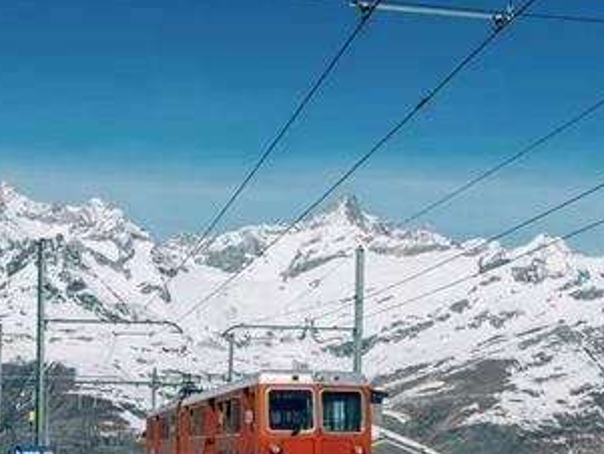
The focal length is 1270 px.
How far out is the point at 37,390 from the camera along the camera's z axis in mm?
45226

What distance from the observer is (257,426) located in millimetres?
29304

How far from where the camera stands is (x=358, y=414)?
30.0m

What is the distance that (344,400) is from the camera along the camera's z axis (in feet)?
98.3

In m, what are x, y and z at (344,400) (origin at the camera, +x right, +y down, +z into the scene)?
(1.00, 4.13, 29.95)

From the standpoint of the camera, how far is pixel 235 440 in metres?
31.9

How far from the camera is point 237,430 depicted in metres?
31.5

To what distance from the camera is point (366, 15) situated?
58.0ft

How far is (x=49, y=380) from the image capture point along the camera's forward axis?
61450mm

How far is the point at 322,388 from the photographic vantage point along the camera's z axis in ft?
97.8

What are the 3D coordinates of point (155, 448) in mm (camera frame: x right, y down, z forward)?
(-6816, 10321, 58234)

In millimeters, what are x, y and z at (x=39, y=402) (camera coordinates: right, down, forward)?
(-9469, 6324, 45020)
